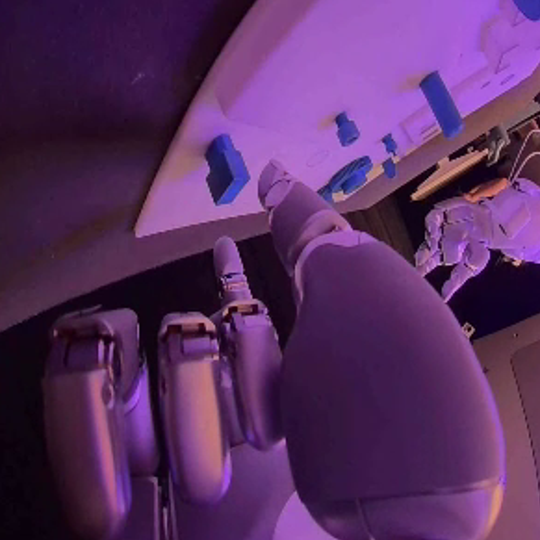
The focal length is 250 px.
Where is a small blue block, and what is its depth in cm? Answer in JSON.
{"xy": [229, 173], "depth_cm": 11.9}
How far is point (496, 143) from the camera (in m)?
1.032
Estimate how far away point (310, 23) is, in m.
0.070
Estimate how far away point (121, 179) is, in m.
0.111
